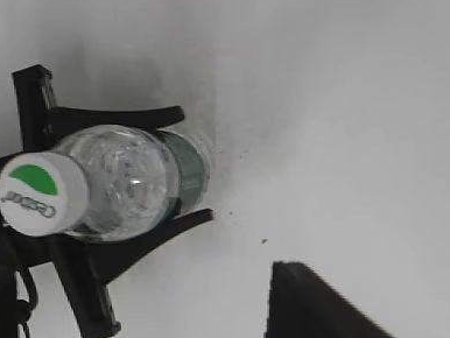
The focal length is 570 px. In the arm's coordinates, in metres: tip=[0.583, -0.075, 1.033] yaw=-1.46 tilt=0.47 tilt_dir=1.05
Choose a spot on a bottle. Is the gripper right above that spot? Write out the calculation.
Bottle: pixel (112, 180)
Where the gripper would land: (293, 169)
Gap right in the image ≈ -0.063 m
Gap up in the image ≈ 0.008 m
Image right, in the arm's axes = (cos(yaw), sin(yaw)) = (cos(-1.46), sin(-1.46)) = (0.111, -0.994)
Image up, in the arm's axes = (-sin(yaw), cos(yaw)) = (0.994, 0.111)
Move = gap right * image right + gap up * image up = -0.063 * (0.111, -0.994) + 0.008 * (0.994, 0.111) = (0.001, 0.064) m
Target = tip + move = (0.583, -0.075) + (0.001, 0.064) = (0.584, -0.011) m
Distance to move = sqrt(0.001^2 + 0.064^2) = 0.064 m
Lined up (within 0.02 m)? 0.064 >= 0.02, so no
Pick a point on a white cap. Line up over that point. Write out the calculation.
White cap: pixel (42, 185)
Where the gripper would land: (293, 169)
Gap right in the image ≈ -0.067 m
Gap up in the image ≈ 0.012 m (as if seen from straight overhead; perspective puts the point's pixel below the landing spot)
Image right, in the arm's axes = (cos(yaw), sin(yaw)) = (cos(-1.46), sin(-1.46)) = (0.111, -0.994)
Image up, in the arm's axes = (-sin(yaw), cos(yaw)) = (0.994, 0.111)
Move = gap right * image right + gap up * image up = -0.067 * (0.111, -0.994) + 0.012 * (0.994, 0.111) = (0.004, 0.068) m
Target = tip + move = (0.583, -0.075) + (0.004, 0.068) = (0.587, -0.007) m
Distance to move = sqrt(0.004^2 + 0.068^2) = 0.068 m
Lined up already (within 0.02 m)? 0.068 >= 0.02, so no
